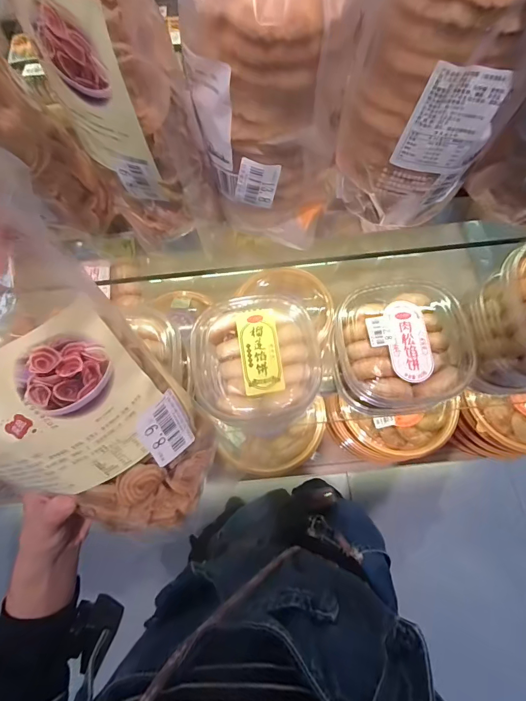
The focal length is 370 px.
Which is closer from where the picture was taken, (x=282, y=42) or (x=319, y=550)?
(x=282, y=42)

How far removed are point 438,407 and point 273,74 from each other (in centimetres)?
66.6

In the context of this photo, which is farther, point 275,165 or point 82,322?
point 275,165

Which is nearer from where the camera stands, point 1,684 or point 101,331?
point 101,331

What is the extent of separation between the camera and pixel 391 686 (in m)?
0.217

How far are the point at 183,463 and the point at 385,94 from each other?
0.283 meters

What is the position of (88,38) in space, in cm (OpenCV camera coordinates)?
(-8.1, -14.5, 17.2)

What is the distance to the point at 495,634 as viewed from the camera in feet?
4.186

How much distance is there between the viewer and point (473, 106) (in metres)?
0.226

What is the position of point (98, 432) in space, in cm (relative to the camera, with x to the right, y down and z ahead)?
(-9.4, 4.7, 21.0)

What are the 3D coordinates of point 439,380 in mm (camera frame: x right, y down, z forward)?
(221, 38, 462)

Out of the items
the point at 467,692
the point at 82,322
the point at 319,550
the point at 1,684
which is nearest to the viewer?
the point at 82,322

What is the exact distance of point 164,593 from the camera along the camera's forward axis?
327mm

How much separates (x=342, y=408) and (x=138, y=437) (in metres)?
0.601

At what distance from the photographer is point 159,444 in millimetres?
235

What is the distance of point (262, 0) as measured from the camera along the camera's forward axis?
7.28 inches

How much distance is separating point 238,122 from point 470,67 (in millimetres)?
138

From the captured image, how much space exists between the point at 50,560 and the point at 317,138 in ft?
1.251

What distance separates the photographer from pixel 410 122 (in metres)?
0.238

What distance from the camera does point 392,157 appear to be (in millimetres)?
262

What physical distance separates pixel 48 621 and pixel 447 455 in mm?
869

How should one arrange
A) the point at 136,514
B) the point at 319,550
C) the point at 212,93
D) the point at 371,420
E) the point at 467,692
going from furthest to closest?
1. the point at 467,692
2. the point at 371,420
3. the point at 319,550
4. the point at 136,514
5. the point at 212,93

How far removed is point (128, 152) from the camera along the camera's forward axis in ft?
0.764
